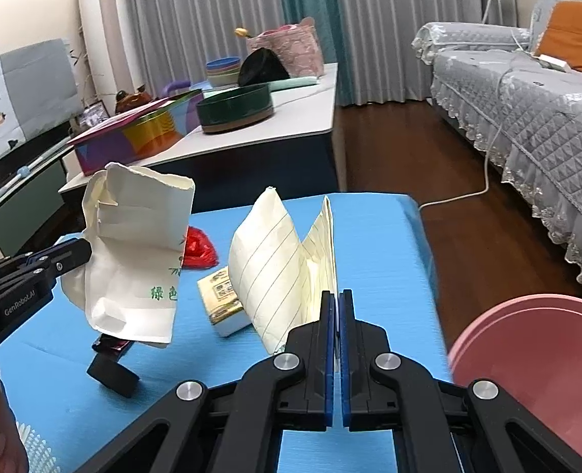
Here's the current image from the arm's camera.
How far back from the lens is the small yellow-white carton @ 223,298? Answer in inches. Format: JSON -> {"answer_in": 11.4}
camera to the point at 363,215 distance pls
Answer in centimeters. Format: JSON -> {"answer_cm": 39.8}
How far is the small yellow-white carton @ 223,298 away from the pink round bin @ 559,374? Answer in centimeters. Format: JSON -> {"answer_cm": 41.8}
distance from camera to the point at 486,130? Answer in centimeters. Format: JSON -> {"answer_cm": 88.9}
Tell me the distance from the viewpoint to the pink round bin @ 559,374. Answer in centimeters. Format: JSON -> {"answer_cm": 25.7}
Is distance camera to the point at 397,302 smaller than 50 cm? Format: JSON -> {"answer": true}
